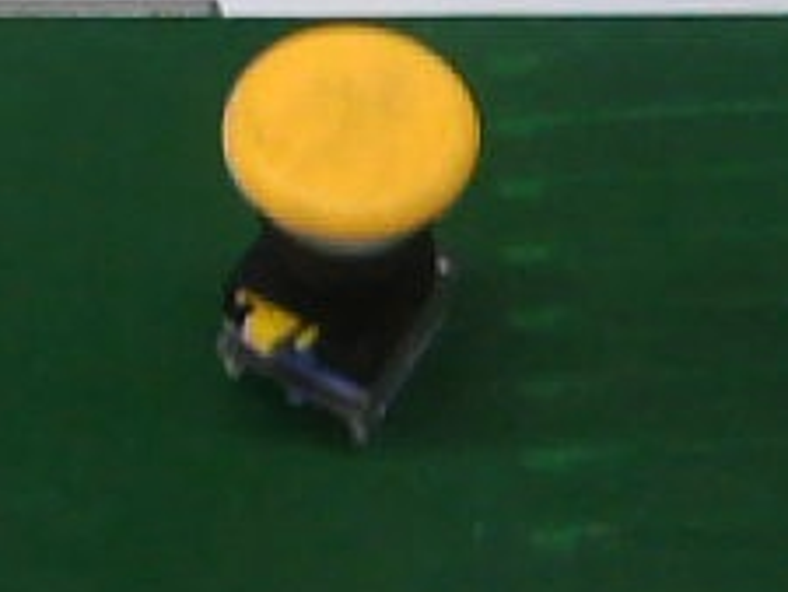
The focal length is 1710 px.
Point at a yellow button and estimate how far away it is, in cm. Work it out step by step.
Location: (355, 134)
Opposite edges: (225, 136), (478, 136)
Size in the image = 478 - 225 = 253 px
Physical size ≈ 3.8 cm
Distance = focal length · physical size / size in the image = 1710 · 3.8 / 253 = 25.7 cm
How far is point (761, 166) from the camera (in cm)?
33.7
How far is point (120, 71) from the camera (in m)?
0.350
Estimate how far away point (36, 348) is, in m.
0.316
